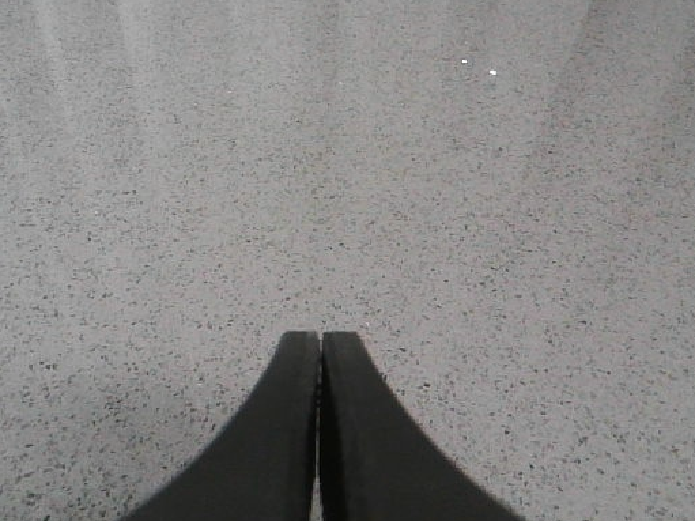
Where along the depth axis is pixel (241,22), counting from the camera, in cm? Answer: Roughly 59.8 cm from the viewpoint.
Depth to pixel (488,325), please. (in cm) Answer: Approximately 38.2 cm.
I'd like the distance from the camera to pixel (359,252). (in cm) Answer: About 41.5 cm from the camera.
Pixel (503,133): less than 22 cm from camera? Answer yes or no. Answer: no
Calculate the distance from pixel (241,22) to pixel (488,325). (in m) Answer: They're about 0.376 m apart.
